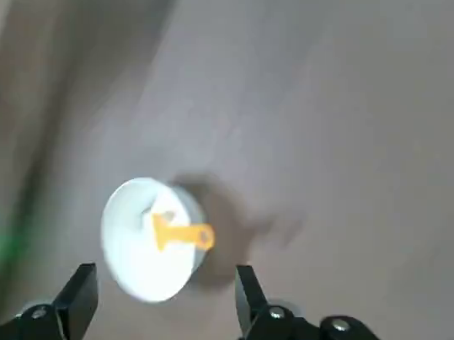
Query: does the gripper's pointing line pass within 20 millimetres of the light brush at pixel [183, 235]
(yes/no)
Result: No.
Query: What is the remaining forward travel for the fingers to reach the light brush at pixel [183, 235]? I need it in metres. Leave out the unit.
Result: 0.139
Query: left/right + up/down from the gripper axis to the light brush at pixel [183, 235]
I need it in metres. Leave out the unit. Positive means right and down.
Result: [0.006, 0.030]
